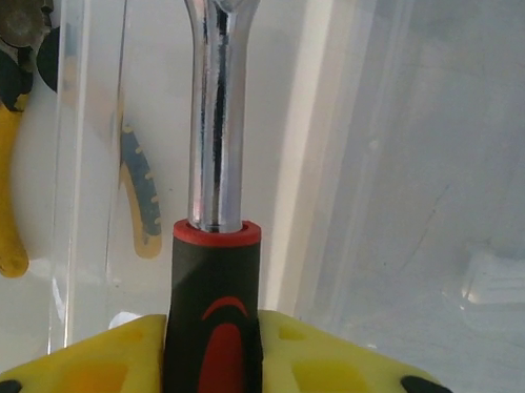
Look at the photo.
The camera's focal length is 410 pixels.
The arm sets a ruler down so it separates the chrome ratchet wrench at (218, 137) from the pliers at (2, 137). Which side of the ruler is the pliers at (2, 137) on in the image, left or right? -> Left.
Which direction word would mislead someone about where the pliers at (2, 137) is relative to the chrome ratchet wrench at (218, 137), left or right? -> Right.
